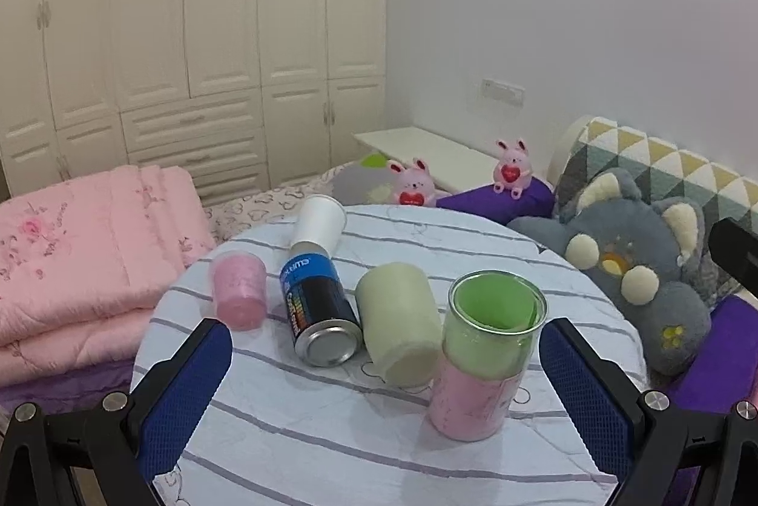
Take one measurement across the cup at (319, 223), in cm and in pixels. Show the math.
True span ≈ 6.6 cm
Opposite edges: (297, 218), (344, 229)
Span in the image = √((344 - 297)² + (229 - 218)²) = 48 px
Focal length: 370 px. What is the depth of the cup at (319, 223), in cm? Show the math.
Distance = focal length × true span / span in the image = 370 × 6.6 / 48 = 50.9 cm
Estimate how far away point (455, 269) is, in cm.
47.8
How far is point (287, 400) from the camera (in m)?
0.29
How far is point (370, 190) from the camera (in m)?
1.38
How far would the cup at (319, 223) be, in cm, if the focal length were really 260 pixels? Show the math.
Distance = focal length × true span / span in the image = 260 × 6.6 / 48 = 35.8 cm
